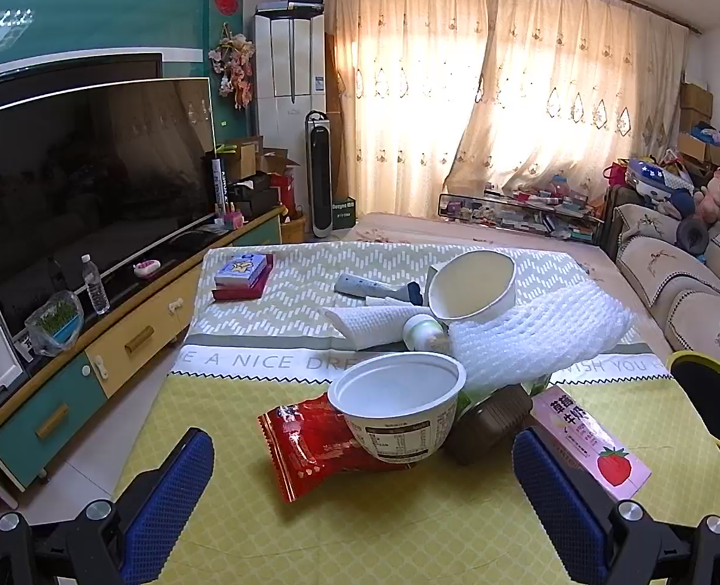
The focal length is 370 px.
<question>please estimate depth for the pink strawberry carton
In millimeters, please. Answer in JSON.</question>
<answer>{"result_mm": 214}</answer>
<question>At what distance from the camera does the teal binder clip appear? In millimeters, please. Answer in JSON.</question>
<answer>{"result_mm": null}</answer>
<question>How much is the distance from the spot at pixel [108, 280] to the spot at pixel [541, 211]? In millimeters, please. Answer in JSON.</question>
<answer>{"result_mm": 2695}</answer>
<question>How far into the scene is the yellow-clothed table at [361, 566], counting from the camera? In millimeters, please. Answer in JSON.</question>
<answer>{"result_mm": 181}</answer>
<question>Where in the image do you see a small bottle, and how far from the camera (in millimeters)? Answer in JSON.</question>
<answer>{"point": [424, 333], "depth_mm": 339}</answer>
